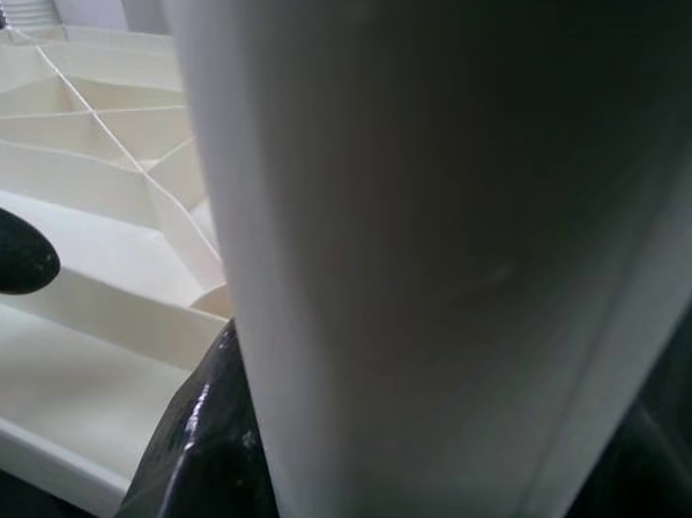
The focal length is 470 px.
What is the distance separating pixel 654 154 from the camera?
44 mm

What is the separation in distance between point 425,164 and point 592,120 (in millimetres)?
15

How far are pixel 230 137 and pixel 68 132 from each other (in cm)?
28.1

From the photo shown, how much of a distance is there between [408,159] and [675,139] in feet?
0.08

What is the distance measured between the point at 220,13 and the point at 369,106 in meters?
0.02

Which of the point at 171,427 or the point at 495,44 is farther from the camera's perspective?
the point at 171,427

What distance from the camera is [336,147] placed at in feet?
0.14

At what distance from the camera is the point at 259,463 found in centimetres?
6.1

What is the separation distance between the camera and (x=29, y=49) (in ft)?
1.35

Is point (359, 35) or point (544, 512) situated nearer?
point (359, 35)

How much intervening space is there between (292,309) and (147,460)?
1.05 inches

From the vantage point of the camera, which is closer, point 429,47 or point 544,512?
point 429,47

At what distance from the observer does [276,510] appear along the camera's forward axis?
0.06 metres

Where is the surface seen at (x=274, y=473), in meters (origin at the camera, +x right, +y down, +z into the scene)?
(-0.010, 0.029, 0.063)

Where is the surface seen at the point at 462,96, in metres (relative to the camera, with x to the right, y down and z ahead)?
(0.010, -0.014, 0.040)

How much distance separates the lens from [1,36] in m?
0.44

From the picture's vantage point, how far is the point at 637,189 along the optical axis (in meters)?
0.04

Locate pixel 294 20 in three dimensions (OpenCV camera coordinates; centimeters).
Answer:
(-0.5, -2.1, 4.0)

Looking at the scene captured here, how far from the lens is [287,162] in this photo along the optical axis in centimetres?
4.7

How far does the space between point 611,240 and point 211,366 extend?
5.2 centimetres

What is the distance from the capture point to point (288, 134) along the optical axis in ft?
0.15
